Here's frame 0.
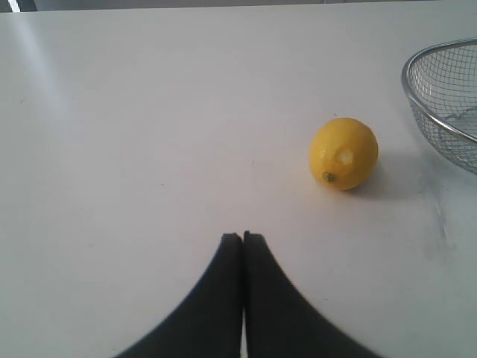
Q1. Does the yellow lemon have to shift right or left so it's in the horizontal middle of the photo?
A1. Left.

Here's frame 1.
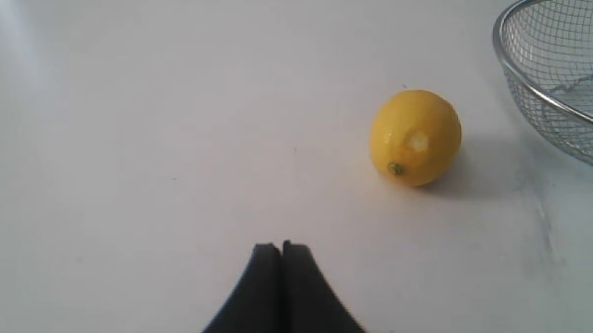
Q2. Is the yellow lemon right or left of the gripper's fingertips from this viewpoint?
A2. Right.

